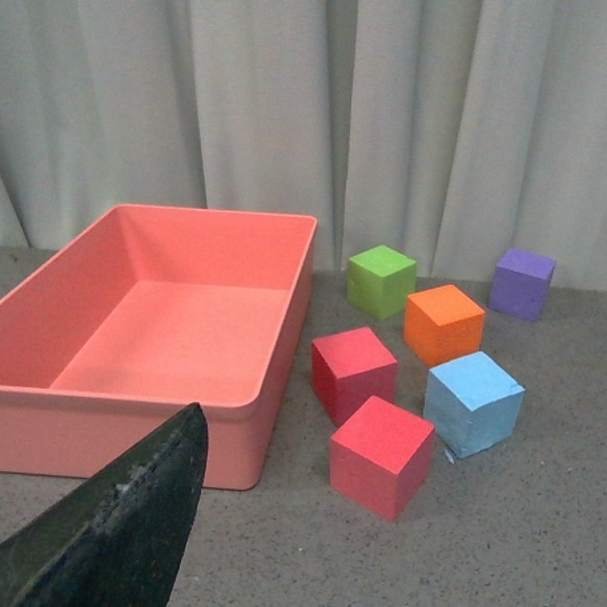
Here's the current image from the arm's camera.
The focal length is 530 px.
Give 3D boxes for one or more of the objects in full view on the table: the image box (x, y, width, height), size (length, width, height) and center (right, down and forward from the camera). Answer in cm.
- pink cube: [330, 397, 105, 125], [6.2, 5.8, 5.9], [6.2, 12.5, 40.5] cm

